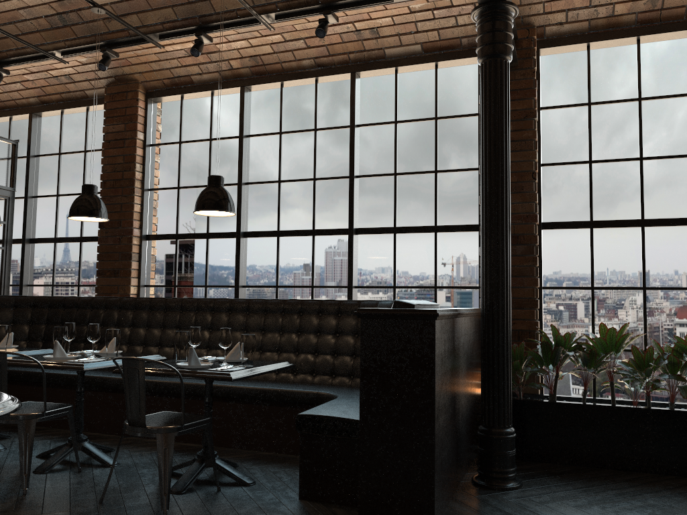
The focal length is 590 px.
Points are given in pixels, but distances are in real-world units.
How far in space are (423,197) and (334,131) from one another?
114 centimetres

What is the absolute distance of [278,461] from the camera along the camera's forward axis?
4.41 m

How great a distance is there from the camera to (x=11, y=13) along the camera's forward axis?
17.2ft

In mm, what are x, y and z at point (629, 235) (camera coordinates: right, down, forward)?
(2367, -186, 4922)

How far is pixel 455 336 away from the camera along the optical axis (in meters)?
3.82

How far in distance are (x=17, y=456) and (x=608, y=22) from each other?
5.82m

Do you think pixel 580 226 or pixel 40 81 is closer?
pixel 580 226

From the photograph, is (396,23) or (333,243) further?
(333,243)

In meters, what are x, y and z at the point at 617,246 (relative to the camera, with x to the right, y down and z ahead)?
(2.28, -0.09, 4.94)

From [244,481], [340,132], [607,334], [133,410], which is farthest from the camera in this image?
[340,132]

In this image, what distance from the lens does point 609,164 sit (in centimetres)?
502

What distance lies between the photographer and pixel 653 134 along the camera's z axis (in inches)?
194

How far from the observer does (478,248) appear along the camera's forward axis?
534 centimetres

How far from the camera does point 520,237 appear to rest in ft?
16.5

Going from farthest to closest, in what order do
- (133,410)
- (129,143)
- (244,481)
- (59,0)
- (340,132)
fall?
(129,143) > (340,132) > (59,0) > (244,481) > (133,410)

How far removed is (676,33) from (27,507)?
18.9 feet

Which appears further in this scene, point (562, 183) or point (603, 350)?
point (562, 183)

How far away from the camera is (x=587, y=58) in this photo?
5131mm

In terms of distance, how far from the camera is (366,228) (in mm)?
5704

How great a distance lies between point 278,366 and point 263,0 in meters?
2.85

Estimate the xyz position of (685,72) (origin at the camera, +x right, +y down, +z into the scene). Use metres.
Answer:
(2.80, -1.52, 4.87)

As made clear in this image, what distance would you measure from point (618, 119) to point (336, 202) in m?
2.60

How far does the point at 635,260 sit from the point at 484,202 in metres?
1.71
